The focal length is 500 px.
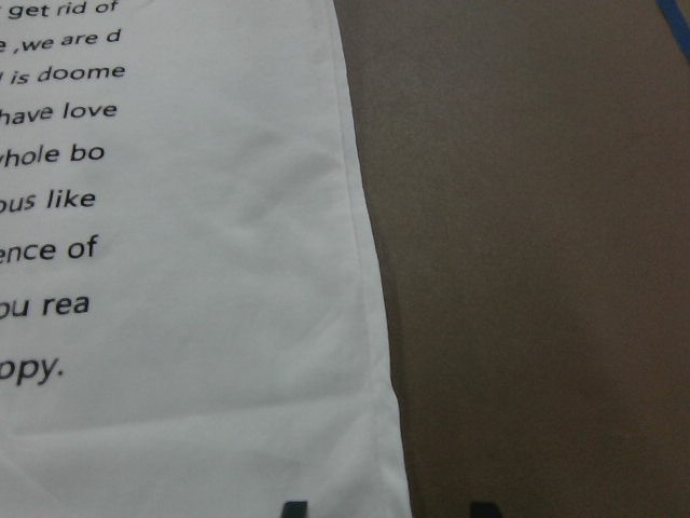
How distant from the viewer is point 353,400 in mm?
164

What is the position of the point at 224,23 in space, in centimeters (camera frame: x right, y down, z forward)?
(-5.8, -11.3, 24.0)

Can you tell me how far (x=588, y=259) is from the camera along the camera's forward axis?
191 millimetres

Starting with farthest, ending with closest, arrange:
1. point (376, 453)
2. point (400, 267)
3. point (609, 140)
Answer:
1. point (609, 140)
2. point (400, 267)
3. point (376, 453)

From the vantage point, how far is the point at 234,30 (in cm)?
23.7

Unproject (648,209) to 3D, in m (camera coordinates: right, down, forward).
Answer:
(0.122, -0.019, 0.200)

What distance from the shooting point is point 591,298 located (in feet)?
0.605

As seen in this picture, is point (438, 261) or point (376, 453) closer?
point (376, 453)

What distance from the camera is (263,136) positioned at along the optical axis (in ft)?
0.692

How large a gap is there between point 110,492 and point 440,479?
0.103 metres

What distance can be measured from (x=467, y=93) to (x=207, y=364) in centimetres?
16.0

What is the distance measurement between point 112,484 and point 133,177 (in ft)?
0.376

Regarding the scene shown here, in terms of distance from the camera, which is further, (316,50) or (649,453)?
(316,50)

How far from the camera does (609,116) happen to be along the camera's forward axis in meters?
0.220

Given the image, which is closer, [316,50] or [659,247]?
[659,247]

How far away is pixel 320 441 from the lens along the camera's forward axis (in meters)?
0.159

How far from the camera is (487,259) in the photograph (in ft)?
0.625

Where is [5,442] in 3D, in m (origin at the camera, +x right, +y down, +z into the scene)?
(-0.110, 0.060, 0.160)

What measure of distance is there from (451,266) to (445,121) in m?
0.069

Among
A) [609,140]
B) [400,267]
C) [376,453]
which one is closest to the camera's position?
[376,453]

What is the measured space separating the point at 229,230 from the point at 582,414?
142 millimetres

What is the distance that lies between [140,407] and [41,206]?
93 millimetres

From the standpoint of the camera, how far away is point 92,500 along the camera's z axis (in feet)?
0.503
